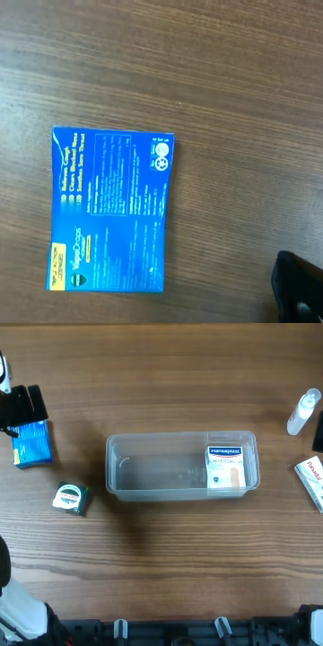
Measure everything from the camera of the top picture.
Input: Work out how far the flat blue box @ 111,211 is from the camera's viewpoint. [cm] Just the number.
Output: 19.2
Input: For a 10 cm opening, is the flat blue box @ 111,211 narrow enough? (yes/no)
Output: yes
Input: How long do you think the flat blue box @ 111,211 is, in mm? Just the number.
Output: 109
